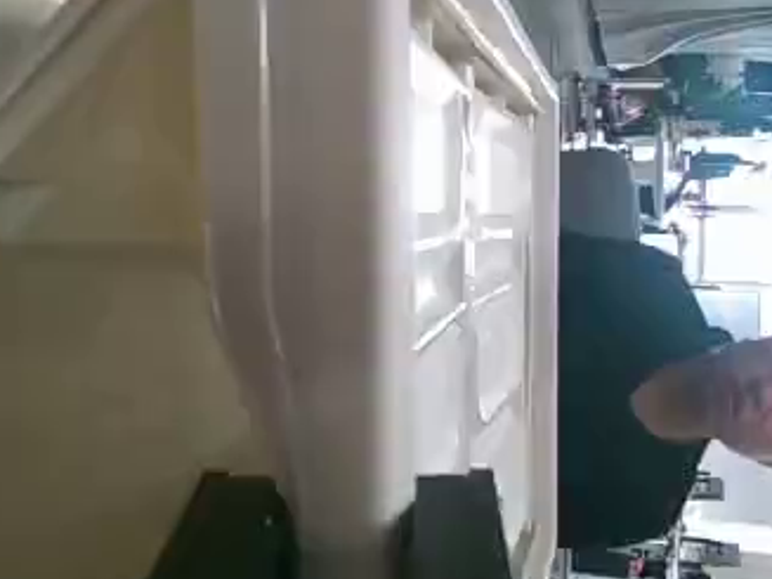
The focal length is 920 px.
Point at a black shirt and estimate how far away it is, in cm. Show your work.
Pixel: (631, 317)
Endpoints: (639, 541), (644, 245)
Size in the image = sqrt((644 - 639)^2 + (541 - 245)^2) = 296 px
Physical size: about 44.1 cm
Depth = focal length * physical size / size in the image = 920 * 44.1 / 296 = 137.1 cm
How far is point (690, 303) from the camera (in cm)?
134.1
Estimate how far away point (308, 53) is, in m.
0.116
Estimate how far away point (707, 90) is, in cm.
639.4
